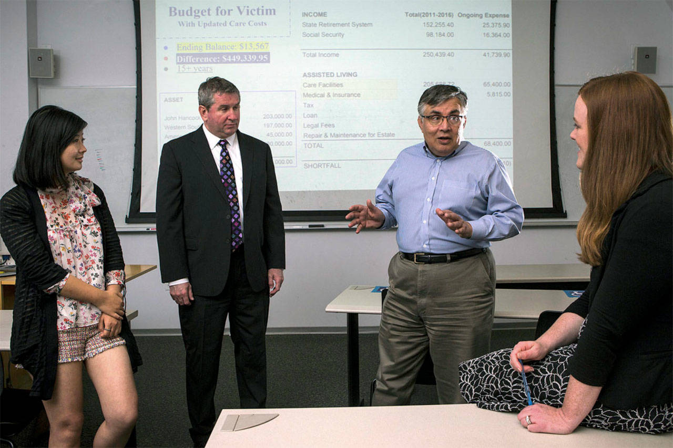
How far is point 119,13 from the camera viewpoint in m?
4.25

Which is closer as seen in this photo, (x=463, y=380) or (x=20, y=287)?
(x=463, y=380)

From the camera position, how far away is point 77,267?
71.9 inches

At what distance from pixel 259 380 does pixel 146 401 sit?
0.97m

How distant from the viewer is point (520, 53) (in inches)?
169

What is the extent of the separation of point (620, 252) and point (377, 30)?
359 cm

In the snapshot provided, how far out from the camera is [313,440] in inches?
45.2

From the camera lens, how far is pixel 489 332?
2.05m

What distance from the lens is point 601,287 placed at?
3.55 feet

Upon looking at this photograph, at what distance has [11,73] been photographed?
418cm

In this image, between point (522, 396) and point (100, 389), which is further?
point (100, 389)

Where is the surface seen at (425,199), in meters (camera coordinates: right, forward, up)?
(0.36, 2.12, 0.10)

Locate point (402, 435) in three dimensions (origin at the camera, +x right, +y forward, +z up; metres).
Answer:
(0.14, 1.16, -0.46)

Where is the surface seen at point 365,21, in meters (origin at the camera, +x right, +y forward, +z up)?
(0.23, 4.23, 1.62)

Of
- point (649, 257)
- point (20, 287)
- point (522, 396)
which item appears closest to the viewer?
point (649, 257)

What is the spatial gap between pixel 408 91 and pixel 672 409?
3.51 m

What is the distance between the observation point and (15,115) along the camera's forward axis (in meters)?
4.19

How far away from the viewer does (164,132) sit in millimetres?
4211

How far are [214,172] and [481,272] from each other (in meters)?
1.23

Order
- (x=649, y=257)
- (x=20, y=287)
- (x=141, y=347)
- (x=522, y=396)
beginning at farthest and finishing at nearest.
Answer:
(x=141, y=347), (x=20, y=287), (x=522, y=396), (x=649, y=257)

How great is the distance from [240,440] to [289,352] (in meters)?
2.90

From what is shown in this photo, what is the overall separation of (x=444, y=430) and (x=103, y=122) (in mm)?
3959

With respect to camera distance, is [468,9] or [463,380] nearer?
[463,380]
